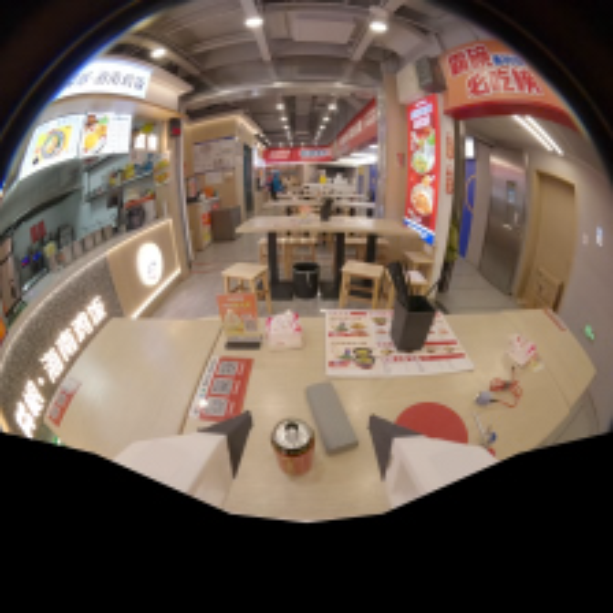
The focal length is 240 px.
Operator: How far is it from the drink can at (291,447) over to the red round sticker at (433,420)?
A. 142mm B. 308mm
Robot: B. 308mm
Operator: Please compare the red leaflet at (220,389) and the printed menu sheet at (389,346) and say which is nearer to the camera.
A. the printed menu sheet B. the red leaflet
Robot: B. the red leaflet
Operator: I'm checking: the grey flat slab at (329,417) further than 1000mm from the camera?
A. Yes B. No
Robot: B. No
